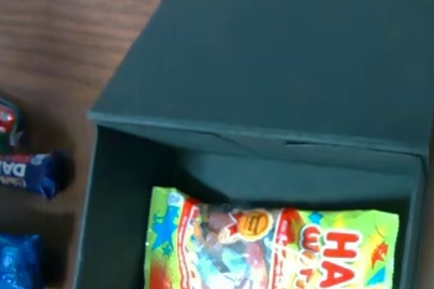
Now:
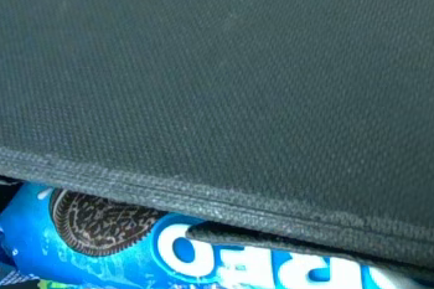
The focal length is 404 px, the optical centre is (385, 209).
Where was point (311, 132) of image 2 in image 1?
[313, 113]
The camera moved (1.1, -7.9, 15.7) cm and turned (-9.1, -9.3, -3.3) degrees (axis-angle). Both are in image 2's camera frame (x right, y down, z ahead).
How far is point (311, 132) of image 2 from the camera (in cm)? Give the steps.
Match in image 1: (313, 113)
Lens distortion: small
Without the rotation = (313, 113) rotated by (9.1, 9.3, 3.3) degrees = (385, 42)
Disparity in y = 42 - 132 = -90 px
Pixels from centre = 42 - 209 = -167 px
Depth = (focal length × move down - pixels from centre × move ahead) / disparity = (404 × (-7.9) - (-167) × 15.7) / (-90) = (-3191.6 - (-2621.9)) / (-90) = -569.7 / (-90) = 6.3 cm
